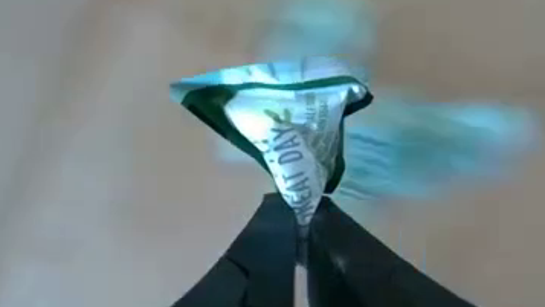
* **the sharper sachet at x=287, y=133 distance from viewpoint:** 4.1 in
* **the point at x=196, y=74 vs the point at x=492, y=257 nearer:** The point at x=196, y=74
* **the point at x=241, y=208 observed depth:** 6.8 in
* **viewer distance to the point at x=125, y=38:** 6.0 in
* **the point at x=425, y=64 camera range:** 6.8 in
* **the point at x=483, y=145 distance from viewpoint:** 7.1 in
